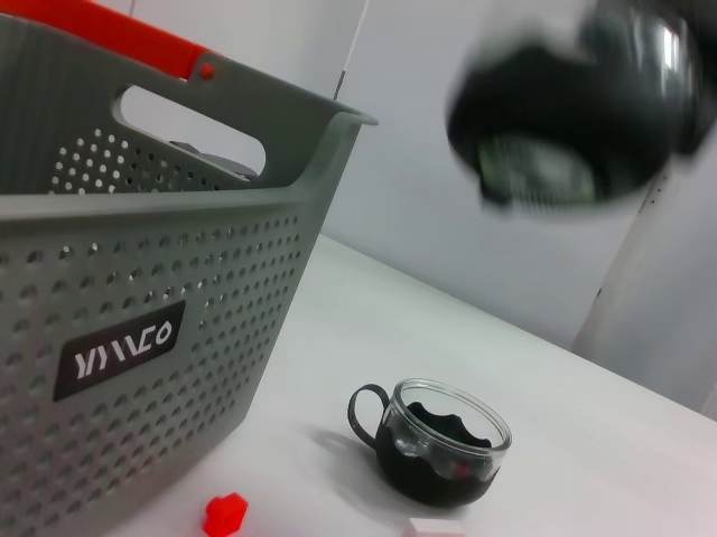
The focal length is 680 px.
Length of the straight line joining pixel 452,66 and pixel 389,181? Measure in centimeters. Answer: 15.9 cm
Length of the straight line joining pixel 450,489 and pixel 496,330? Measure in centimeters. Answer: 41.2 cm
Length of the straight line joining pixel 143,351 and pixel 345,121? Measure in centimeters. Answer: 13.7 cm
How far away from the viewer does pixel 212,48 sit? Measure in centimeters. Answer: 61.5 cm
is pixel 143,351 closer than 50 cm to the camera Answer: yep
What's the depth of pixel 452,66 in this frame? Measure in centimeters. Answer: 83.0 cm
